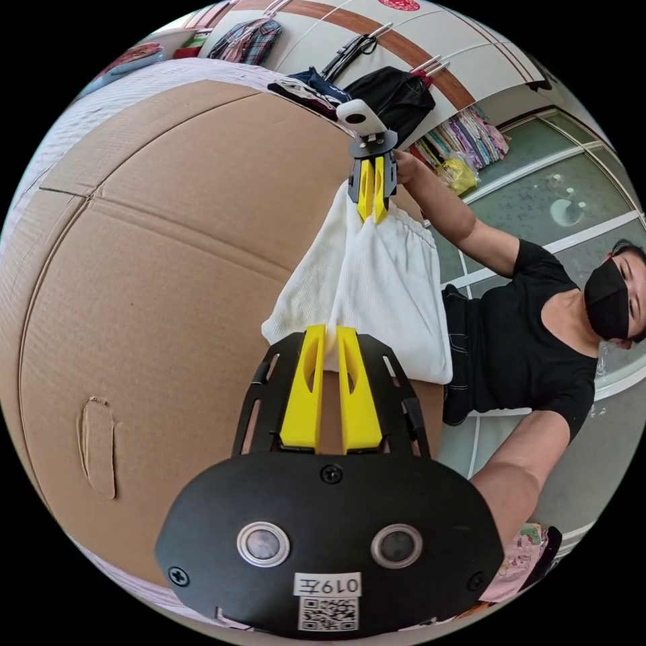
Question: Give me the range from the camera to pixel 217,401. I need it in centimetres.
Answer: Pixel 217,401 sits 19.7 cm from the camera.

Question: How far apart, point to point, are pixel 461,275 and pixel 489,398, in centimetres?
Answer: As the crow flies, pixel 461,275 to pixel 489,398 is 173.6 cm.

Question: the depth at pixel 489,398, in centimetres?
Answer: Pixel 489,398 lies at roughly 49.5 cm from the camera.

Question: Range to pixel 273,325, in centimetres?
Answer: Along the camera's viewing axis, pixel 273,325 is 24.0 cm out.

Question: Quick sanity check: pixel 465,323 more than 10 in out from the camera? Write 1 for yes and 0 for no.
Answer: 1

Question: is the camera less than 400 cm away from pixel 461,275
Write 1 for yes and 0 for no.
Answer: 1

